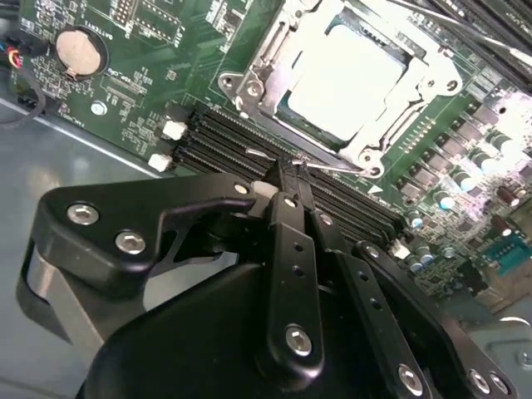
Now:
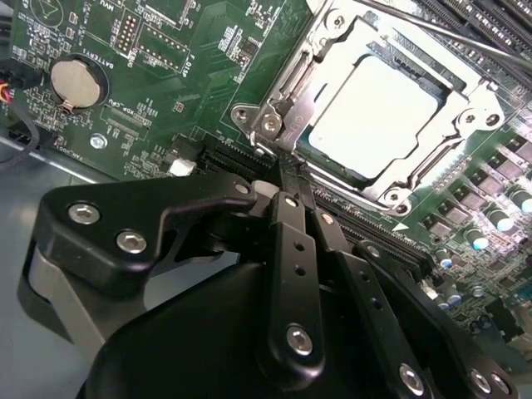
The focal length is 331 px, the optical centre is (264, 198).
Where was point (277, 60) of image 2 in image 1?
[258, 31]
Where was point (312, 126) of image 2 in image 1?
[290, 91]
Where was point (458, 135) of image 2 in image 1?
[422, 100]
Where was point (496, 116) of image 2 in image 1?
[455, 83]
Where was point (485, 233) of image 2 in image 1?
[452, 194]
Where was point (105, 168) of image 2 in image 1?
[104, 134]
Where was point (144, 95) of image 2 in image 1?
[140, 64]
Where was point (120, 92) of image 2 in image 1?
[119, 62]
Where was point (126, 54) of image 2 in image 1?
[124, 26]
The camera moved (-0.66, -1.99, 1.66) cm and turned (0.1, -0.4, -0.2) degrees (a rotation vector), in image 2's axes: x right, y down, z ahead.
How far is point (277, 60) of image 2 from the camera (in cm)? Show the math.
In image 1: (258, 31)
Lens distortion: small
Without the rotation = (258, 31) rotated by (-0.1, 0.4, 0.2) degrees = (261, 32)
Shift in y = 32 − 60 = -28 px
Pixels from centre = 32 − 198 = -166 px
Depth = (focal length × move down − pixels from centre × move ahead) / shift = (331 × (-1.99) − (-166) × 1.66) / (-28) = (-658.69 − (-275.56)) / (-28) = -383.13 / (-28) = 13.7 cm
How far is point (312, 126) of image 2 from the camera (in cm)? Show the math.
In image 1: (290, 91)
Lens distortion: small
Without the rotation = (290, 91) rotated by (-0.1, 0.4, 0.2) degrees = (293, 92)
Shift in y = 92 − 126 = -34 px
Pixels from centre = 92 − 198 = -106 px
Depth = (focal length × move down − pixels from centre × move ahead) / shift = (331 × (-1.99) − (-106) × 1.66) / (-34) = (-658.69 − (-175.96)) / (-34) = -482.73 / (-34) = 14.2 cm
